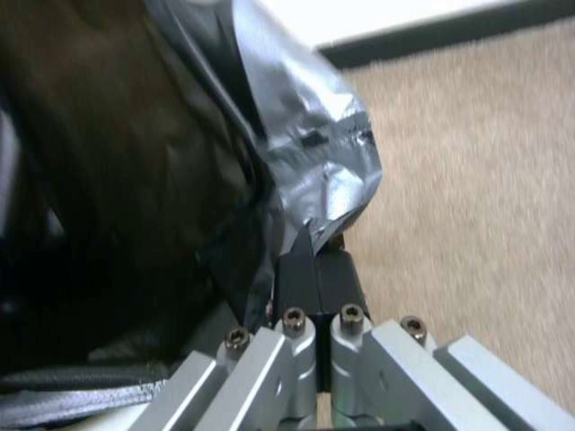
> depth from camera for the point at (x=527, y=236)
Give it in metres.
0.421 m
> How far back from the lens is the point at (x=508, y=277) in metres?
0.403 m
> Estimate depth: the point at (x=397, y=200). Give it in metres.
0.466 m
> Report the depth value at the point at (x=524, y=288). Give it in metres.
0.395 m
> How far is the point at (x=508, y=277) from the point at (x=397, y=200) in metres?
0.167 m
